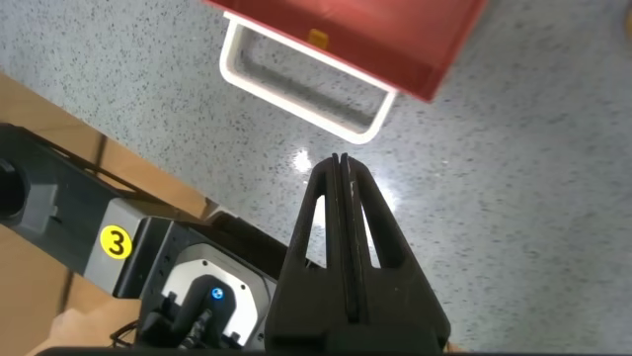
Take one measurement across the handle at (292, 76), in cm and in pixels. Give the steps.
True span ≈ 14.9 cm
Edges: (224, 43), (383, 120)
Span in pixels = √((383 - 224)² + (120 - 43)²) = 177 px
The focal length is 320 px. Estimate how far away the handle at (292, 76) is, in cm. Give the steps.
Depth = focal length · true span / span in pixels = 320 · 14.9 / 177 = 26.9 cm
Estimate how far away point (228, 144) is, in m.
0.336
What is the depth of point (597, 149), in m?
0.254
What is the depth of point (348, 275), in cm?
8.1
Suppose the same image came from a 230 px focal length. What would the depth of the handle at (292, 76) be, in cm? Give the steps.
Depth = focal length · true span / span in pixels = 230 · 14.9 / 177 = 19.4 cm
